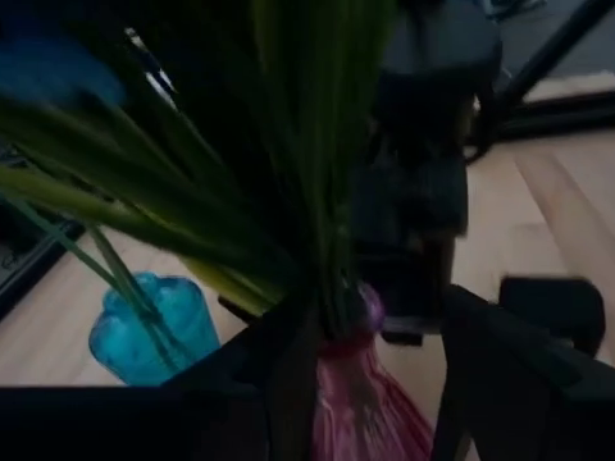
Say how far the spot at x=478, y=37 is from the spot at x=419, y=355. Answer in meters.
roughly 0.201 meters

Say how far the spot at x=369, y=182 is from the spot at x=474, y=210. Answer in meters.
roughly 0.262 meters

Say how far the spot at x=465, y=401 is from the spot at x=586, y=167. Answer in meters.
roughly 0.414 meters

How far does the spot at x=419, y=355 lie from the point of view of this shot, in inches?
roughly 11.0 inches

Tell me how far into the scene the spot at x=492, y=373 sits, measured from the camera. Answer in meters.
roughly 0.074 meters

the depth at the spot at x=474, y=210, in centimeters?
roughly 38.8 centimeters

